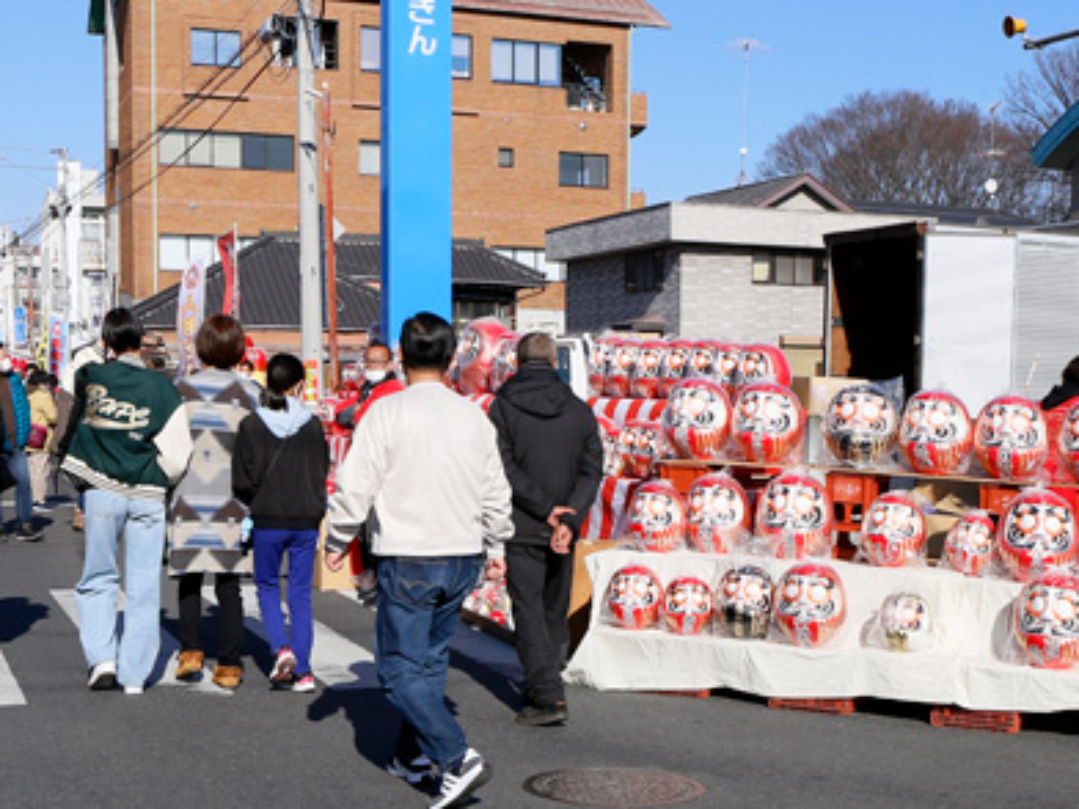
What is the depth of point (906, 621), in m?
7.547
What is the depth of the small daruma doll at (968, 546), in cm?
777.0
